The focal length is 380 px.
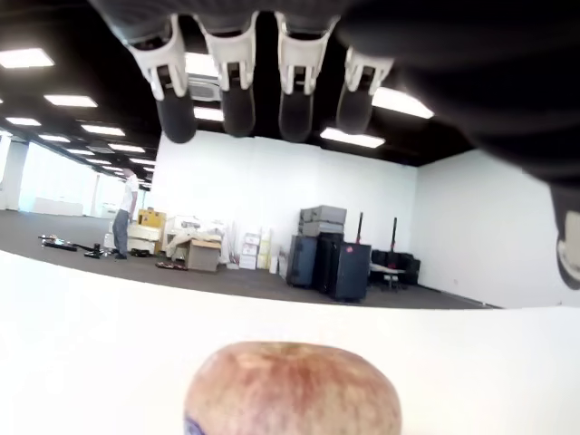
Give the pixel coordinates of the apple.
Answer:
(292, 389)

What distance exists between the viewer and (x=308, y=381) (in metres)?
0.106

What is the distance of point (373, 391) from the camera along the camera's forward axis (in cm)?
10.9

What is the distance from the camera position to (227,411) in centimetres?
10.2
